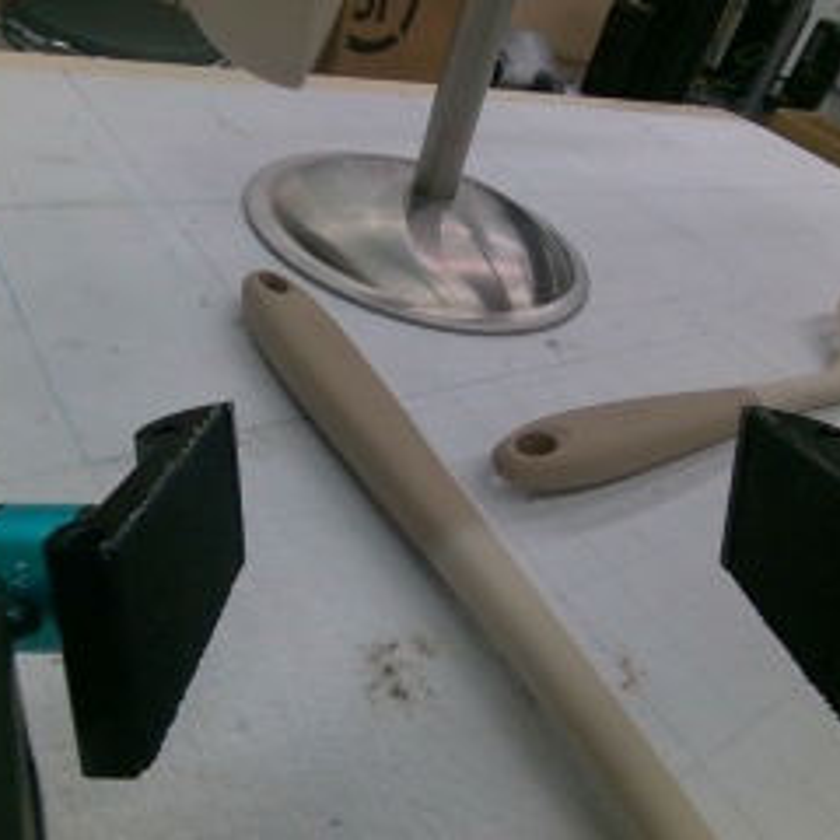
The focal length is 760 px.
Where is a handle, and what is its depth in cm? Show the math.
Pixel: (575, 449)
Edge pixels: (621, 405), (637, 469)
Size in pixels = √((637 − 621)² + (469 − 405)²) = 66 px
Real size ≈ 2.0 cm
Depth = focal length × real size ÷ size in pixels = 760 × 2.0 ÷ 66 = 23.0 cm
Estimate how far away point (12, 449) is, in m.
0.18
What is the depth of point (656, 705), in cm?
17.2
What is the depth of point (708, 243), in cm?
41.3
